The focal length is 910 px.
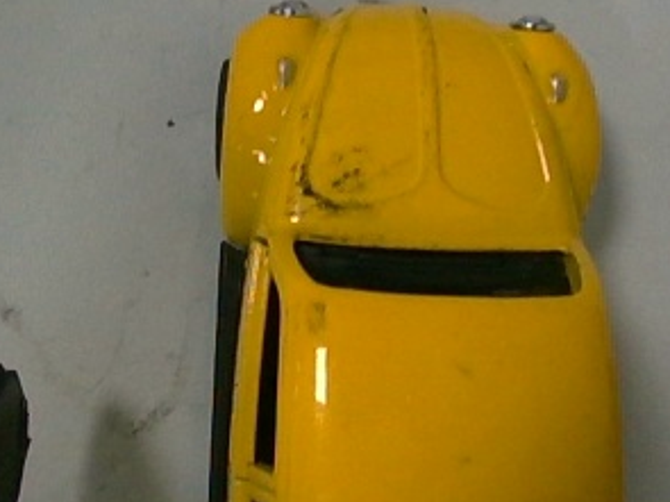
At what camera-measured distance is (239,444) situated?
0.322ft

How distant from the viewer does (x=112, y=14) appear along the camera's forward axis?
0.135 meters

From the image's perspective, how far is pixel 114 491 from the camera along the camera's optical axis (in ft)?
0.402

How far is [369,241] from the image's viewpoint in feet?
0.320

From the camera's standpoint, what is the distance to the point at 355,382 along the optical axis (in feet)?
0.296

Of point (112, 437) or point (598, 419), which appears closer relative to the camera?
point (598, 419)

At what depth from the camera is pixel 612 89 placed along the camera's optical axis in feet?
0.485

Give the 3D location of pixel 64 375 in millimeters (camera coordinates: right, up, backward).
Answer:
(-37, -17, -124)

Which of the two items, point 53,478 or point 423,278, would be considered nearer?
point 423,278

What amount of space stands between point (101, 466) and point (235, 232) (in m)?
0.040

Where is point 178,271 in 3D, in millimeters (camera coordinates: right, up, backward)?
(-23, -3, -130)

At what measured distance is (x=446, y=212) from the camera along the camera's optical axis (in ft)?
0.328

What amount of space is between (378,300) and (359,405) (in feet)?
0.034

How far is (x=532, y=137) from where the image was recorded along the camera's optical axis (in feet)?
0.347

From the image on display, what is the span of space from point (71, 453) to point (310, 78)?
6.0 cm

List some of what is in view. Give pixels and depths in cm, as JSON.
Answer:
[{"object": "toy", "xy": [423, 364], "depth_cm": 9.2}]
